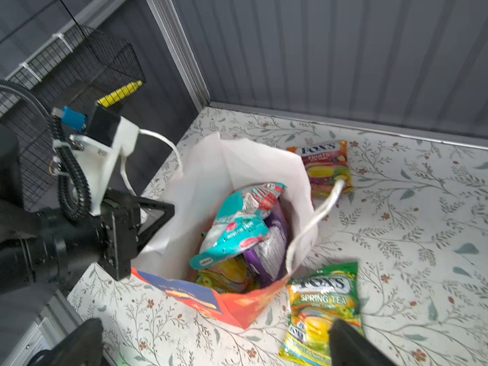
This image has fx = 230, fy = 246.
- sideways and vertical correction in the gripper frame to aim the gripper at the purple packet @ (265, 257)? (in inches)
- Right 2.4 inches / down 4.4 inches
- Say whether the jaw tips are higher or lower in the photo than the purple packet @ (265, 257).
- Lower
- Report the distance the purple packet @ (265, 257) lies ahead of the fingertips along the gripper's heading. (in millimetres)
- 181 millimetres
